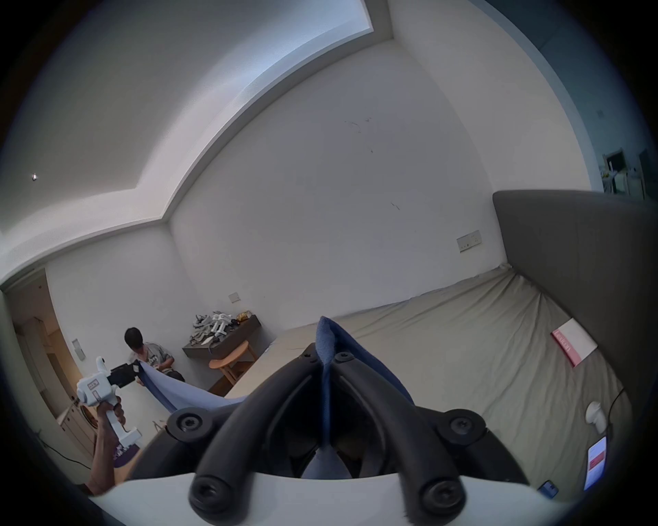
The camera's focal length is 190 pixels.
What's the distance to the bed located at (463, 338) from the camera position? Tell me briefly.
Roughly 2 ft.

What's the distance to the surface at (233, 141) from the camera position? Tell me briefly.
Roughly 5 ft.

What's the distance to the surface at (433, 213) from the camera position? Tell me briefly.
Roughly 4 ft.

What's the distance to the surface at (225, 341) from the camera position? Tell me briefly.
Roughly 5 ft.

What's the distance to the surface at (183, 186) from the camera position? Tell me briefly.
Roughly 5 ft.

What's the distance to the surface at (244, 273) from the camera position? Tell me briefly.
Roughly 6 ft.

Please compute the straight-line distance between the surface at (183, 186) and the bed located at (463, 338). Tell me briefly.
Best guess: 9 ft.

Q: distance between the surface at (244, 273) and the surface at (225, 341)? Tell me briefly.
Straight line: 2 ft.

